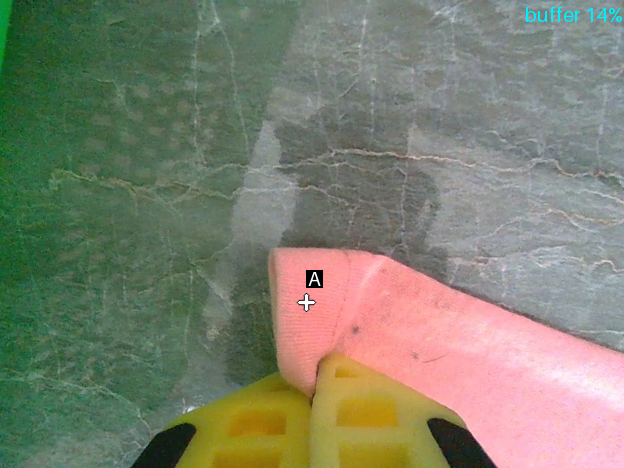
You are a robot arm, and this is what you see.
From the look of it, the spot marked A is 3.2 inches from the camera.
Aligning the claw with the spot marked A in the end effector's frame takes 0.1 inches left and 0.9 inches up.
